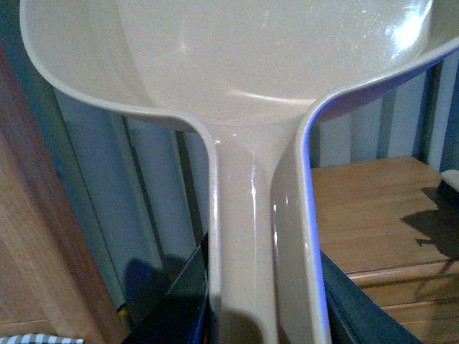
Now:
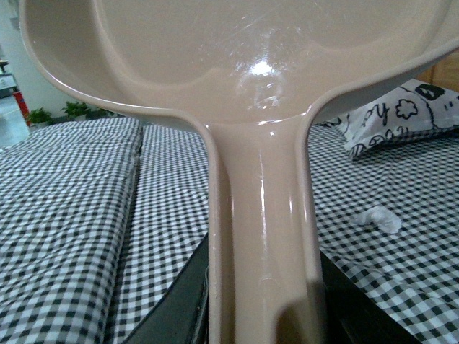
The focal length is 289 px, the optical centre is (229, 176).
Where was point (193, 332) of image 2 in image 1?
on the gripper
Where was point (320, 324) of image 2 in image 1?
on the gripper
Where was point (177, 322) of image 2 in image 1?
on the gripper
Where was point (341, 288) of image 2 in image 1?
on the gripper
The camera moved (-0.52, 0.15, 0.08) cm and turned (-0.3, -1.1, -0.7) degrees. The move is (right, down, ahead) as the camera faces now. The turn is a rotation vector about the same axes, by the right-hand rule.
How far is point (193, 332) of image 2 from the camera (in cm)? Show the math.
Match in image 1: it moves with the camera, so can't triangulate
Estimated depth: about 6.4 cm
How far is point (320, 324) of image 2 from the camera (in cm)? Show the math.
Match in image 1: it moves with the camera, so can't triangulate
Estimated depth: about 6.9 cm
